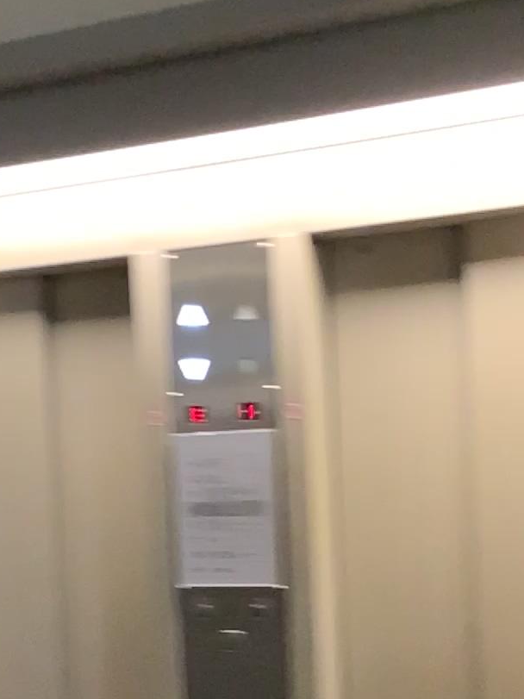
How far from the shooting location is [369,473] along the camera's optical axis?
12.1 ft

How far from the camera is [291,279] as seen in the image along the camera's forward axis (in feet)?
12.2

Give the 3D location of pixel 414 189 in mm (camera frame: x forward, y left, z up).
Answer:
(3593, -388, 405)

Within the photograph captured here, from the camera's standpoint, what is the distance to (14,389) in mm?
4182

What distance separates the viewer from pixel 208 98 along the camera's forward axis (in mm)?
3512

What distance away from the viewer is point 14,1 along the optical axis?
3627mm

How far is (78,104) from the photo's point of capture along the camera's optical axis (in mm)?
3621

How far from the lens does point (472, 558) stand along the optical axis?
11.8 feet

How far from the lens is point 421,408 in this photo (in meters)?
3.70

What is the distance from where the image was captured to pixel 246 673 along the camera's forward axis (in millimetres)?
3659
